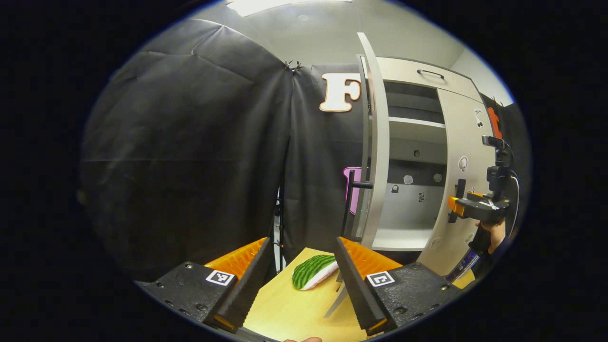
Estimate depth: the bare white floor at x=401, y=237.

434 millimetres

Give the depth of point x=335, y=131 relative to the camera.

711 millimetres

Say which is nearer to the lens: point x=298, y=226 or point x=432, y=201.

Point x=432, y=201

